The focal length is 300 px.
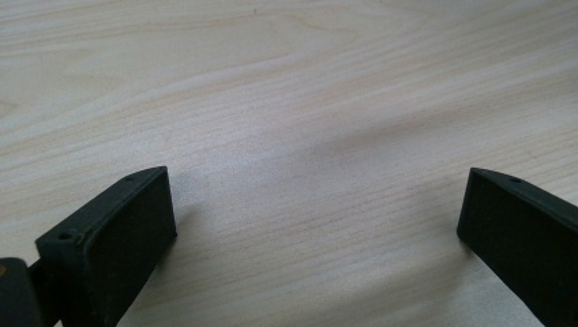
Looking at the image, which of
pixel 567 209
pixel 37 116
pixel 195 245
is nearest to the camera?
pixel 567 209

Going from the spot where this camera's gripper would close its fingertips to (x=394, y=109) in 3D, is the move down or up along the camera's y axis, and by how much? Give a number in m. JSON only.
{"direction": "up", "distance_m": 0.028}

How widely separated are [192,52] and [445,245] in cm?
12.4

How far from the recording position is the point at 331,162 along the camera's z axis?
0.107 metres

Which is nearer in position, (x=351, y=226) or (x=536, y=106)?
(x=351, y=226)

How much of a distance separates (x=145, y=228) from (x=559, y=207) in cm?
9.0

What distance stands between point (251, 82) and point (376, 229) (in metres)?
0.075

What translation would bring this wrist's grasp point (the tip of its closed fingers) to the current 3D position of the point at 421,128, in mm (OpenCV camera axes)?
(41, -20, 1)

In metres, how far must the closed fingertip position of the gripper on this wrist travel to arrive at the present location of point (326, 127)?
0.021

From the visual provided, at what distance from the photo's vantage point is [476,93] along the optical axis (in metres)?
0.121

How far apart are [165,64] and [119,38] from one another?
29 mm

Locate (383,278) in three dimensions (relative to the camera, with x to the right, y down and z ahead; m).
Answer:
(0.030, 0.036, 0.091)

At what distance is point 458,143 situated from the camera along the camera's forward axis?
0.364 ft

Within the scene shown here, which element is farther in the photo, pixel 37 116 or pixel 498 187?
pixel 37 116

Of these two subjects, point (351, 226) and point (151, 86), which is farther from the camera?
point (151, 86)

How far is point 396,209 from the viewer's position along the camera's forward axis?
0.329 feet

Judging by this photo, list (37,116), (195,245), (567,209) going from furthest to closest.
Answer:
(37,116) > (195,245) > (567,209)

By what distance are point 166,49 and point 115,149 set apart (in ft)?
0.167

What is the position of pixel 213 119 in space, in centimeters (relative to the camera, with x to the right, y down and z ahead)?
(-2.9, -1.7, 11.5)

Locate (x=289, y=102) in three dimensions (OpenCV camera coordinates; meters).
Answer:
(0.001, -0.024, 0.118)

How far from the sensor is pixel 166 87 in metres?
0.122

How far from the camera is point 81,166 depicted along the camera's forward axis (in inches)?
4.20

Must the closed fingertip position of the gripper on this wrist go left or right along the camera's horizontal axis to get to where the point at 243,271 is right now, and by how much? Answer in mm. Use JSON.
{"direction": "left", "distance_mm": 24}

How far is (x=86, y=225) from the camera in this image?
0.054 metres

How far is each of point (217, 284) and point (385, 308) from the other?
0.051m

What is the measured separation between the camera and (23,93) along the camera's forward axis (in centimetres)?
12.0

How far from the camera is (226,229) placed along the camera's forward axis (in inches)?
3.83
